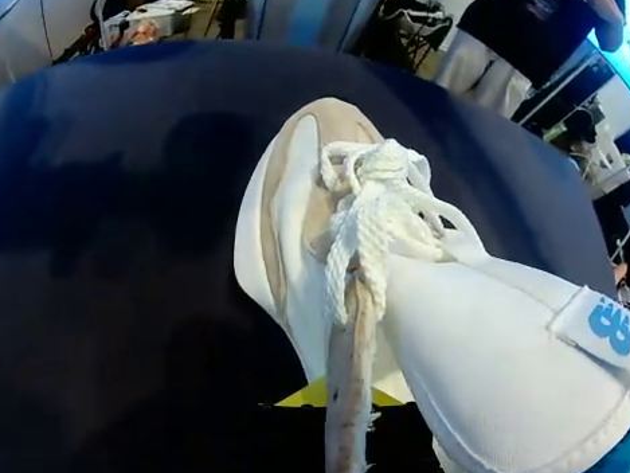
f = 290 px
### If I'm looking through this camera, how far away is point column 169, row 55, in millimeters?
I'd say 316 mm.

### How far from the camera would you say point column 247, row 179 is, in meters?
The depth is 0.256 m.

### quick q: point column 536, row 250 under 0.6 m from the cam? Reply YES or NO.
YES

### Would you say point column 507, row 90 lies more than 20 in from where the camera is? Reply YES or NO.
YES

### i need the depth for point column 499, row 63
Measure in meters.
The camera is 0.736 m from point column 499, row 63.

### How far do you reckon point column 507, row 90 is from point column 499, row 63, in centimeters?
~11.0 cm

